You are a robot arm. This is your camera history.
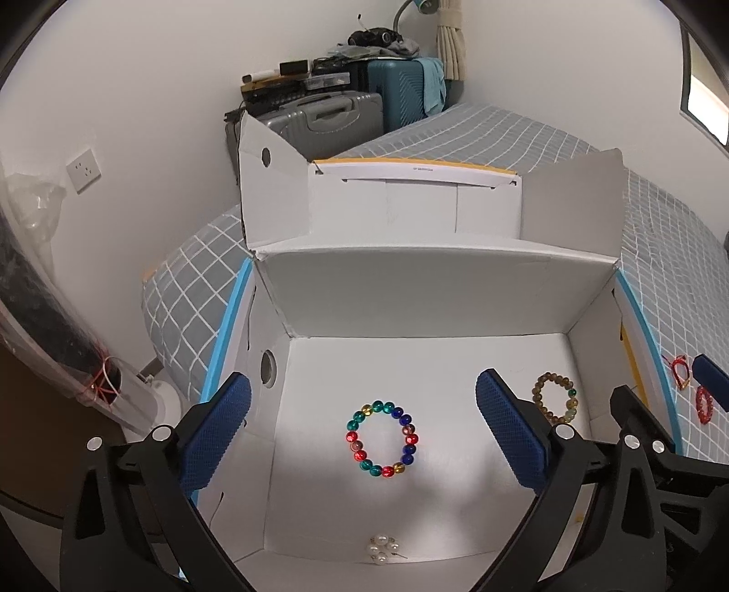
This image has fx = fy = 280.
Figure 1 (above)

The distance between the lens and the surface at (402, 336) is 28.0 cm.
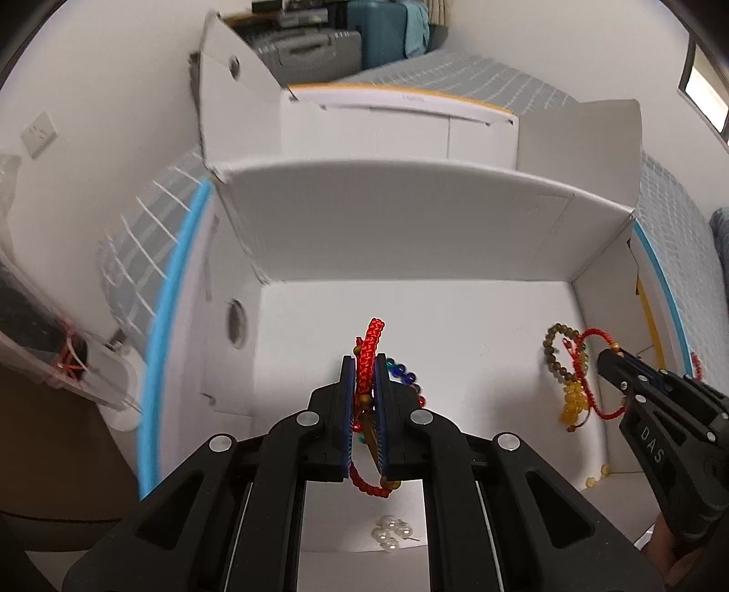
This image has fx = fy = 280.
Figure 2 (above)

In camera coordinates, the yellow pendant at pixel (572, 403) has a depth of 18.4 cm.
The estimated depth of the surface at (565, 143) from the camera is 22.9 cm.
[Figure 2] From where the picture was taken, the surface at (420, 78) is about 57.7 cm away.
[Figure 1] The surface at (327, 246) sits 19.4 cm from the camera.
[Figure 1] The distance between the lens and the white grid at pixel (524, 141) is 71.2 cm.
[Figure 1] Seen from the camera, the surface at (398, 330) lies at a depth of 27.0 cm.
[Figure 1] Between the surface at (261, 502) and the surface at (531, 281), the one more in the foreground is the surface at (261, 502).
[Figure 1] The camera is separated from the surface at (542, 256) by 18.8 cm.
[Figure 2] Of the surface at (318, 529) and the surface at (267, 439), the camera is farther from the surface at (318, 529).
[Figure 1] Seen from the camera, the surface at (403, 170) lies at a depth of 38.1 cm.
